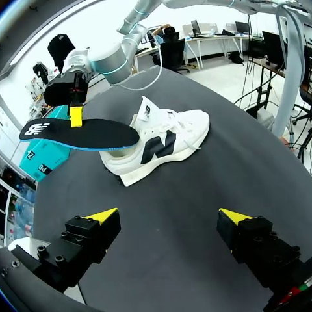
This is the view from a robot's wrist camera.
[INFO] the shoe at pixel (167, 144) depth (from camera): 30.5 centimetres.
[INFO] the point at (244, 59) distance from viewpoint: 253.5 centimetres.
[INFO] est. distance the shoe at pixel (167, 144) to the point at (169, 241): 20.6 centimetres.
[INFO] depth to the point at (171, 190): 29.3 centimetres.
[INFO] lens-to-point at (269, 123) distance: 82.3 centimetres.
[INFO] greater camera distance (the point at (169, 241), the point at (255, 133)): The point at (255, 133).
